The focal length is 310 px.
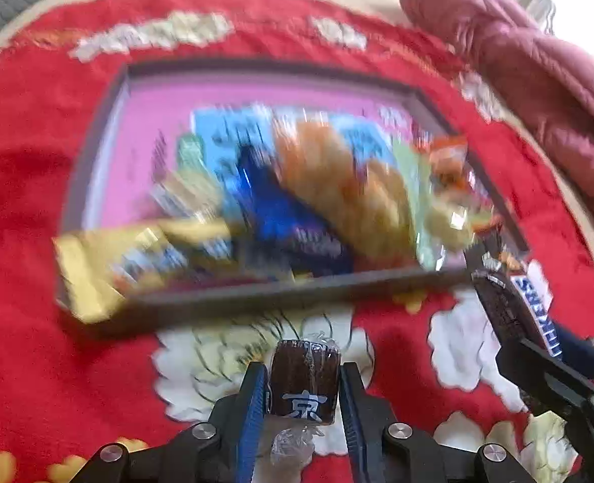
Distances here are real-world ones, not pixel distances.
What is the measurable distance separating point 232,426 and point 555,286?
0.31 m

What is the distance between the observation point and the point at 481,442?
132mm

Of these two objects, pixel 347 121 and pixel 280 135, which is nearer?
pixel 280 135

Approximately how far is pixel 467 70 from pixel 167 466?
609 mm

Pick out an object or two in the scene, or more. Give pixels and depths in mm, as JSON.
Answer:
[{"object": "dark candy", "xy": [306, 382], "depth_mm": 99}]

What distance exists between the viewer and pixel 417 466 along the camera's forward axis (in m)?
0.06

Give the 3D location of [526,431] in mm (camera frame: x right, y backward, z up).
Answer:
(155, -137, -119)

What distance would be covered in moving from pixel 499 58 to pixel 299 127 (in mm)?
746

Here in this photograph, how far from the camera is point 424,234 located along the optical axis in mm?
174

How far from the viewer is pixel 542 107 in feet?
1.61

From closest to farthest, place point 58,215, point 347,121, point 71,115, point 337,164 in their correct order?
1. point 337,164
2. point 58,215
3. point 71,115
4. point 347,121

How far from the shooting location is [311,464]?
0.379ft

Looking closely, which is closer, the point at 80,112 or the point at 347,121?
the point at 80,112

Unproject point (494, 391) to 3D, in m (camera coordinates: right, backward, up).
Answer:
(0.129, -0.155, -0.091)

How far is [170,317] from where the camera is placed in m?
0.12

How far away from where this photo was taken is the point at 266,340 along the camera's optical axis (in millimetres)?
141

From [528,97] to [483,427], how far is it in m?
0.73

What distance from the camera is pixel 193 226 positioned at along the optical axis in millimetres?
123
